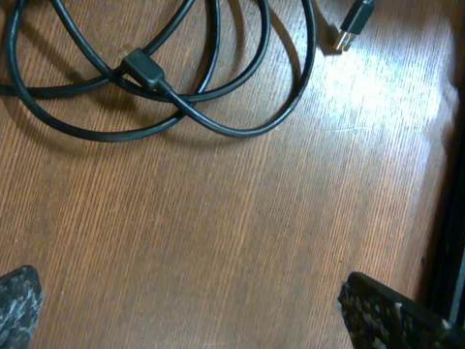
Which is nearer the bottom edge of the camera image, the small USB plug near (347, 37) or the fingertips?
The fingertips

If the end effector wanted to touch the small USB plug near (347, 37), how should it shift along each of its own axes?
0.105 m to the right, 0.063 m up, 0.170 m forward

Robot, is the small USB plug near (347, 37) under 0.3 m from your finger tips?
Yes

